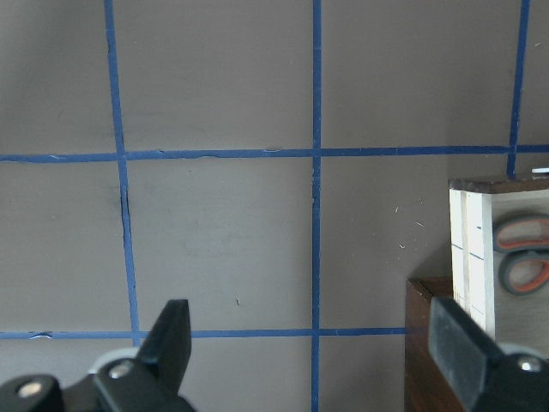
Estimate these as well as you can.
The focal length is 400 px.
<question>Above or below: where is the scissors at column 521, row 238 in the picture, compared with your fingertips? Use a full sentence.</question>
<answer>In the picture, the scissors at column 521, row 238 is above the fingertips.</answer>
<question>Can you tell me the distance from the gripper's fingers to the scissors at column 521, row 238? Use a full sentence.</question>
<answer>Distance from the claw tips to the scissors at column 521, row 238 is estimated at 31.1 cm.</answer>
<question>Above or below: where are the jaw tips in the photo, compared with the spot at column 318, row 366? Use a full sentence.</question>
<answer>The jaw tips appear above the spot at column 318, row 366 in the photo.</answer>
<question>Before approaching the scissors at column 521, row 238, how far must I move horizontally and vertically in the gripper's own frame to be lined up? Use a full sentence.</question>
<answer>The in-plane displacement from the gripper axis to the scissors at column 521, row 238 amounts to 21.2 cm to the right and 3.9 cm down.</answer>
